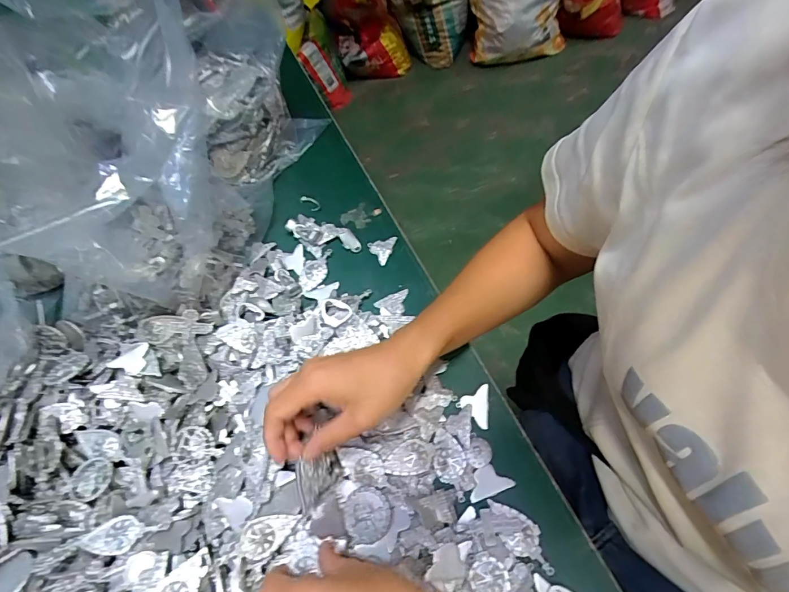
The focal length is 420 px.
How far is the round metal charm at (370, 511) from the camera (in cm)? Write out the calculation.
Edges: (367, 486), (367, 544)
Real size ≈ 4.4 cm
Apparent size = 544 − 486 = 58 px
Distance from the camera = focal length × real size / apparent size = 420 × 4.4 / 58 = 31.9 cm
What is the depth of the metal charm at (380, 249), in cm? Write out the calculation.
Edges: (382, 240), (382, 266)
Real size ≈ 2.8 cm
Apparent size = 266 − 240 = 26 px
Distance from the camera = focal length × real size / apparent size = 420 × 2.8 / 26 = 45.2 cm
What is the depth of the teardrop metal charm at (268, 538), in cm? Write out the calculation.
Edges: (284, 514), (248, 561)
Real size ≈ 4.4 cm
Apparent size = √((284 − 248)² + (561 − 514)²) = 59 px
Distance from the camera = focal length × real size / apparent size = 420 × 4.4 / 59 = 31.3 cm
